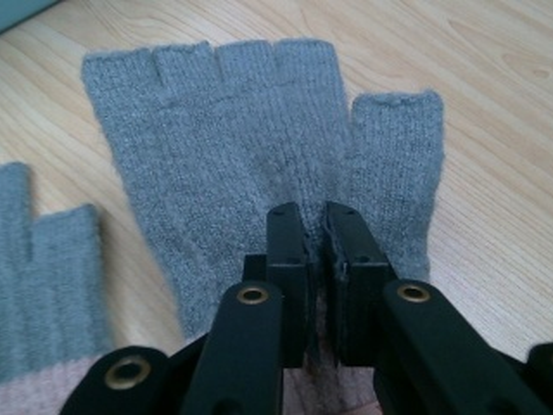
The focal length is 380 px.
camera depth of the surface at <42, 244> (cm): 15.3
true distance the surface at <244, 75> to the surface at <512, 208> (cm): 14.1
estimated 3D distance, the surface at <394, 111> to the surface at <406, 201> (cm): 3.6
